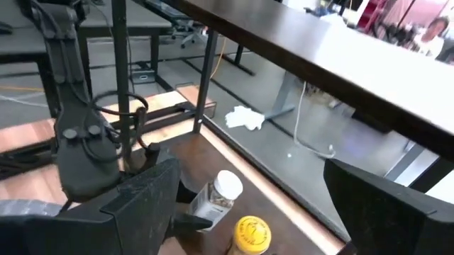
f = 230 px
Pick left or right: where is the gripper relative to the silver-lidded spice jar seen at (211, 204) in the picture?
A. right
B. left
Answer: A
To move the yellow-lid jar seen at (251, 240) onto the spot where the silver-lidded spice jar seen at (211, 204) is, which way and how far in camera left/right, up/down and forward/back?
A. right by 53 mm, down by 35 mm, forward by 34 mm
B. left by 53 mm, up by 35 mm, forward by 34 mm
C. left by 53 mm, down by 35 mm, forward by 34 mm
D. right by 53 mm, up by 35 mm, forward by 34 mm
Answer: B
